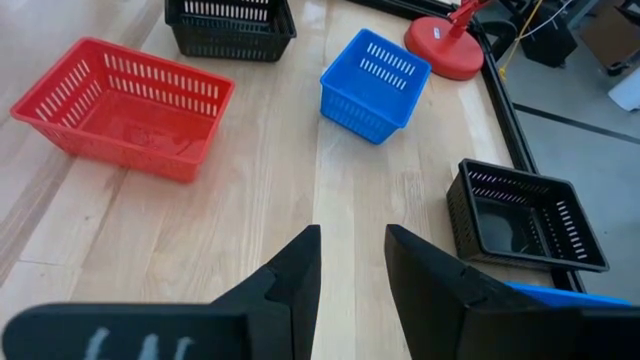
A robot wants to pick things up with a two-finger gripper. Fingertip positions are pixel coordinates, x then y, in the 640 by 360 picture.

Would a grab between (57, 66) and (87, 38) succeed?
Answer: No

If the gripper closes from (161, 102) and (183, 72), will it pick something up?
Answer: Yes

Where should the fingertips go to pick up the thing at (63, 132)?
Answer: [[54, 173], [117, 132]]

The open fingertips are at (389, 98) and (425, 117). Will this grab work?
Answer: Yes

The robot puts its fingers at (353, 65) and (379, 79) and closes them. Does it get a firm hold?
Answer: No

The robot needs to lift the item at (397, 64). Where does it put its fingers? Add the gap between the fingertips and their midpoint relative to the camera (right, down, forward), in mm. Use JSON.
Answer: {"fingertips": [[324, 56], [358, 81]], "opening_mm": 60, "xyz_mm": [27, -157, 441]}

